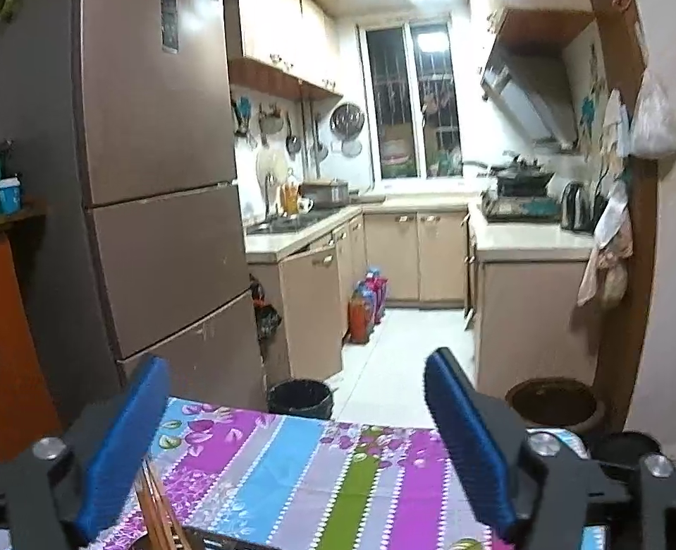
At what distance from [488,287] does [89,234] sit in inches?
51.84

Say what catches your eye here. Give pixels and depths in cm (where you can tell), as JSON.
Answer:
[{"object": "striped floral tablecloth", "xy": [364, 485], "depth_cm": 53.8}, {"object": "tall brown fridge", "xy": [146, 153], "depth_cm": 91.6}, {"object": "brown pot", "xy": [551, 404], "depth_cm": 147.2}, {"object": "dark bin", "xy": [299, 398]}]

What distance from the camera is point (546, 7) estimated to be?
3.965 feet

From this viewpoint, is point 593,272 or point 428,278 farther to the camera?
point 428,278

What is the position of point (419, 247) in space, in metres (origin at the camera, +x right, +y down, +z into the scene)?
(0.585, -0.192, 3.055)

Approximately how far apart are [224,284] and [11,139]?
75.4cm

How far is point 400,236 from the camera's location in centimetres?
307.6

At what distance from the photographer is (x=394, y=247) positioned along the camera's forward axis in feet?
10.22

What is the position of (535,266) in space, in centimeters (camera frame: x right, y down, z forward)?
(72.3, -2.4, 146.8)

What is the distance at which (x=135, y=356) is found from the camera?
91.3cm

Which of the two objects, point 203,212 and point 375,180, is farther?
point 375,180

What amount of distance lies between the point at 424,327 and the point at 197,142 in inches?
84.19

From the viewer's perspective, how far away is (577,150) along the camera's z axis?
176.6cm

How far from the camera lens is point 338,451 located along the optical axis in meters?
0.61

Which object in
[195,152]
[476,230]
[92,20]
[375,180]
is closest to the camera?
[92,20]

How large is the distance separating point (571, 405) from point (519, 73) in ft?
4.96

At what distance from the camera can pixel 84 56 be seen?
71.0 cm

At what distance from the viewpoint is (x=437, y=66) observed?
319.1cm
